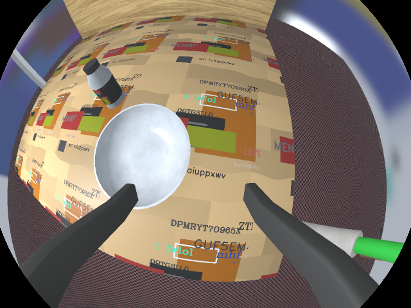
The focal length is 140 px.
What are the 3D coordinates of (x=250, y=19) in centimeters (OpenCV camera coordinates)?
(19.7, -58.6, 35.8)

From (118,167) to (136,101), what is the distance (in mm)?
135

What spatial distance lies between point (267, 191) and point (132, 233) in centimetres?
23.3

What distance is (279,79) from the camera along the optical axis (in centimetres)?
27.6

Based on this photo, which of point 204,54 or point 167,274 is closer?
point 167,274

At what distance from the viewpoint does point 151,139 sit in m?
0.21

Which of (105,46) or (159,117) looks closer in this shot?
(159,117)

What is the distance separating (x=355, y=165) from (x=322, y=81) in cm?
134.1

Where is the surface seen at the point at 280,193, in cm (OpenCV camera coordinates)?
(13.0, 6.8, 20.2)

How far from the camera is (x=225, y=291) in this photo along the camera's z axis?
2.135ft

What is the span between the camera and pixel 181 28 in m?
0.33

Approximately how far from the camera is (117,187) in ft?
0.56

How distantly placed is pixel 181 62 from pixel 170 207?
310 mm

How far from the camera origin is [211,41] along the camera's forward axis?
304 millimetres

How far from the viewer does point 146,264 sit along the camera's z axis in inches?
6.22

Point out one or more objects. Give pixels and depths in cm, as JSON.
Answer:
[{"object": "bowl", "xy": [142, 153], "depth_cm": 20.4}, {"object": "bottle", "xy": [103, 83], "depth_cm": 16.5}]

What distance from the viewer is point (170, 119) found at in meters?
0.20

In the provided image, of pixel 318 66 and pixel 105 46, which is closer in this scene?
pixel 105 46
